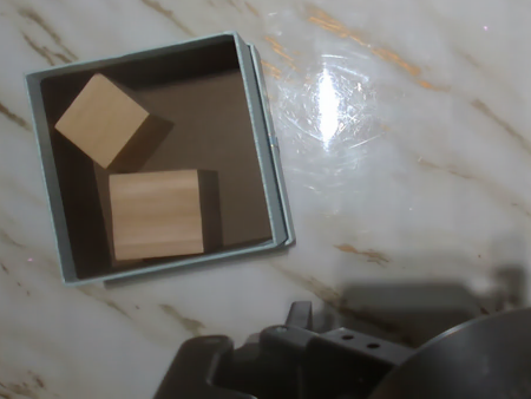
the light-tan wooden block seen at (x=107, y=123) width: 0.065 meters.
